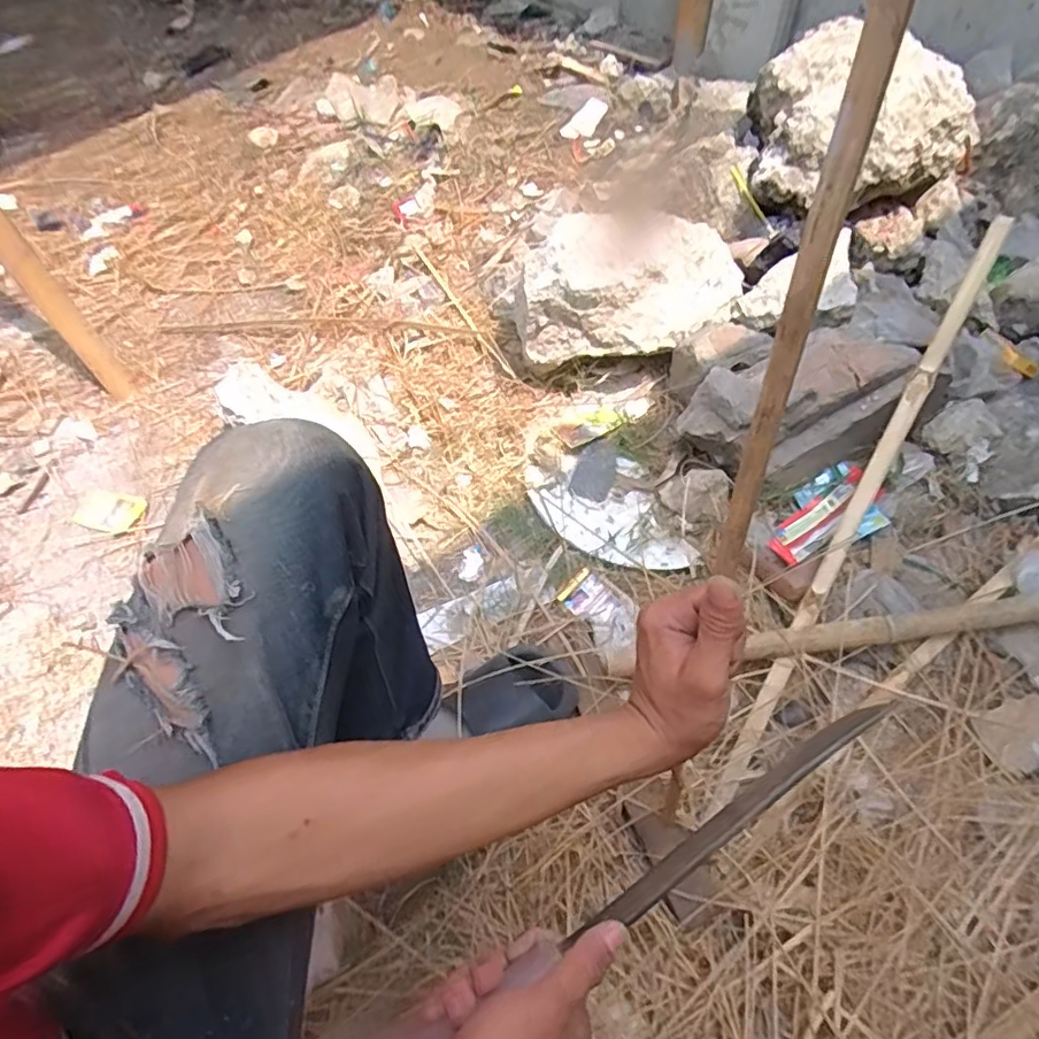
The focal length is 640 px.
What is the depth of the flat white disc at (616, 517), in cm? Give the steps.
Edge pixels: (527, 492), (699, 562)
Actual size ≈ 27.4 cm
Size in the image = √((699 - 527)² + (562 - 492)²) = 186 px
Distance = focal length · actual size / size in the image = 640 · 27.4 / 186 = 94.3 cm
